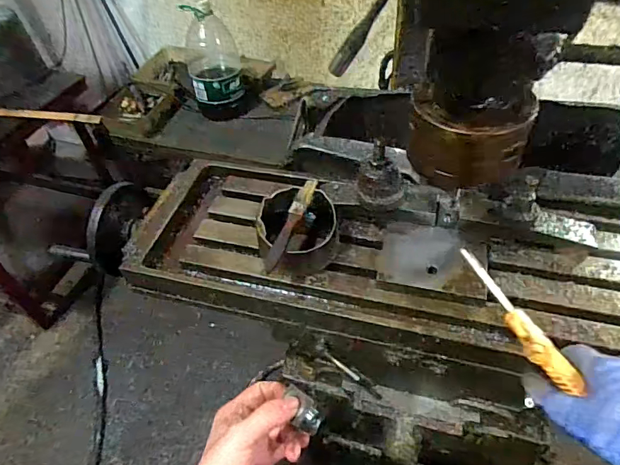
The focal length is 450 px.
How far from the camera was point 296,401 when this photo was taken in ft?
1.21

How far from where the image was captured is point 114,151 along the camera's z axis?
1.72 m

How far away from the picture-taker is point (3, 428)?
1.43 meters

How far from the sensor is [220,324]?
1614mm

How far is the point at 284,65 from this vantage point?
1827mm

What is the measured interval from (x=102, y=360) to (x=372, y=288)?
1256 mm

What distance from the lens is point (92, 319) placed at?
5.445 feet

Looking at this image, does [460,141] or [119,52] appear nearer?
[460,141]

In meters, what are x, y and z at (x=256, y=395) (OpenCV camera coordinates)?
(-0.048, 0.145, 0.400)

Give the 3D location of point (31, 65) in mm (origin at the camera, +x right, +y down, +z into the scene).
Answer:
(-861, -516, 1385)

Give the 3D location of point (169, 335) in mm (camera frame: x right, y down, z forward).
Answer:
(-493, 363, 1578)

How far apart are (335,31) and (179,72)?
60.1 cm

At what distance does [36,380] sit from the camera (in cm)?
140.7

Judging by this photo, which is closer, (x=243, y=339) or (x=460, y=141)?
(x=460, y=141)

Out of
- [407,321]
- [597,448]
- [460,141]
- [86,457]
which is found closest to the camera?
[597,448]

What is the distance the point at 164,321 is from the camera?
1.60m

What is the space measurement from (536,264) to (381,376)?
0.26 meters

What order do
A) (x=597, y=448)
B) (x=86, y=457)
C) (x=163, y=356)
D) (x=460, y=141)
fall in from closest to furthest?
(x=597, y=448) → (x=460, y=141) → (x=86, y=457) → (x=163, y=356)

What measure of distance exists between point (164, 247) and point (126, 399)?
972 mm

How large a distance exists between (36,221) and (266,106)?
4.873ft

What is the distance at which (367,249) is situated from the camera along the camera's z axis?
1.965ft

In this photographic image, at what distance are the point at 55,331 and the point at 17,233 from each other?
877 mm

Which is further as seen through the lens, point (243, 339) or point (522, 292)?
point (243, 339)
